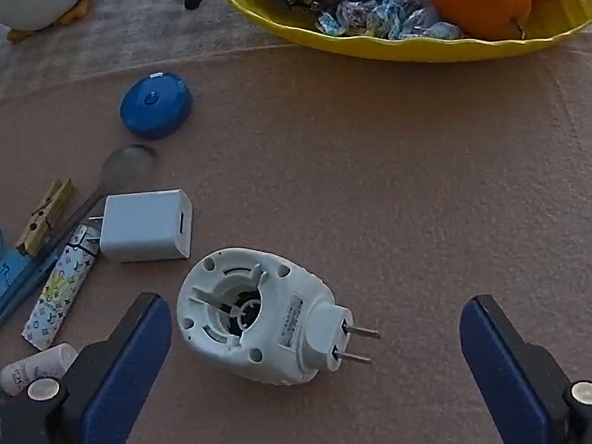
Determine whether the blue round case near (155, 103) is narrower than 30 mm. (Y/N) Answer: N
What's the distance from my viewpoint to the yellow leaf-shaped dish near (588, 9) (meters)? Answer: 0.258 m
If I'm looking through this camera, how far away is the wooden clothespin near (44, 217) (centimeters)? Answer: 24.3 cm
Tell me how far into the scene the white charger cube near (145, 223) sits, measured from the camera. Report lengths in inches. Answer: 8.9 in
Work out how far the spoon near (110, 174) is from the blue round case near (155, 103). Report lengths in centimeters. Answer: 5.5 cm
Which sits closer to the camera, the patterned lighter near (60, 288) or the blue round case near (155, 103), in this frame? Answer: the patterned lighter
